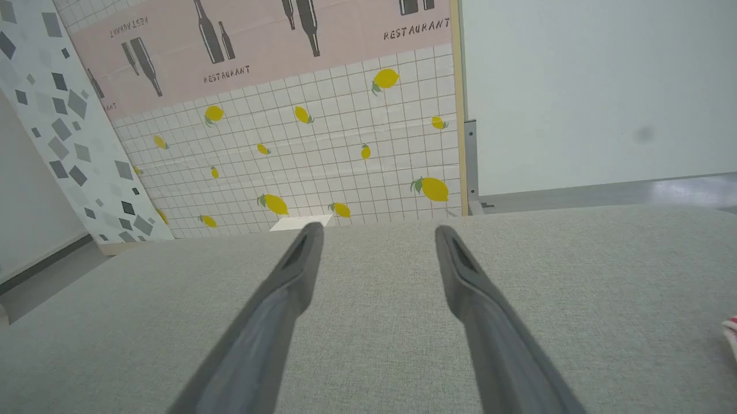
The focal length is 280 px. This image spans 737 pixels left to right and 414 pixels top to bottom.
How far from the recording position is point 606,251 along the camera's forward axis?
0.973 ft

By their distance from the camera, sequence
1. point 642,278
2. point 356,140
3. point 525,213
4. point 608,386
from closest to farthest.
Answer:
point 608,386 → point 642,278 → point 525,213 → point 356,140

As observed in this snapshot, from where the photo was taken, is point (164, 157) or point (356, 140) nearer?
point (356, 140)

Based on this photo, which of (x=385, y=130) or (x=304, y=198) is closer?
(x=385, y=130)

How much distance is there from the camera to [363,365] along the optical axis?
0.228m

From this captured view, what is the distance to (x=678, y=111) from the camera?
0.853 meters

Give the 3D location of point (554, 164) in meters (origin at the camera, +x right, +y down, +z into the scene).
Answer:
(0.663, -0.148, 1.000)

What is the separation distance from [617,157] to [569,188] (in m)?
0.175

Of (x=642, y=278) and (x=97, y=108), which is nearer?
(x=642, y=278)

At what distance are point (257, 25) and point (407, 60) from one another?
44.7cm

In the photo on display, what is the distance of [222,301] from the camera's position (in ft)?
1.114

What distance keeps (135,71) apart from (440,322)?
1238mm

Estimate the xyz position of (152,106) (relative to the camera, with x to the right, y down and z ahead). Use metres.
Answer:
(-0.770, -0.354, 0.988)

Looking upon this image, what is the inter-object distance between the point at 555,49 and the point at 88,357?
4.030 feet

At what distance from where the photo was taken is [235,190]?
109.3cm

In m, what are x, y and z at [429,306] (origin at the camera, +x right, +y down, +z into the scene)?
(0.058, 0.096, 0.269)

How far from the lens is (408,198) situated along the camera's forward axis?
37.91 inches

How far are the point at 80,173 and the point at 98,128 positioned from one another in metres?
0.310

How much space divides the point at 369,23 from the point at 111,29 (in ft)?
2.828

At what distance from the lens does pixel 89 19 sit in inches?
34.62

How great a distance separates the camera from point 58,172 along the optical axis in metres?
1.248

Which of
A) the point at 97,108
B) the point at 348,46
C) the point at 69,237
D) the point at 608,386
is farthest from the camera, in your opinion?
the point at 69,237

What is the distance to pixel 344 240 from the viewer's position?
424 millimetres
